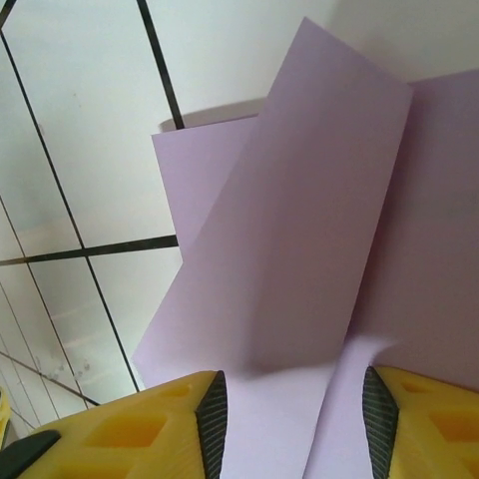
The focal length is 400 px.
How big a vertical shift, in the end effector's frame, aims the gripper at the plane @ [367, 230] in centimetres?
up 4.0 centimetres
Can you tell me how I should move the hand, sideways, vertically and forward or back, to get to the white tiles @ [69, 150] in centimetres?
left 9.0 centimetres, then up 3.6 centimetres, then forward 9.0 centimetres
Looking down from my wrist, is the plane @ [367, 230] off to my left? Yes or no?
no
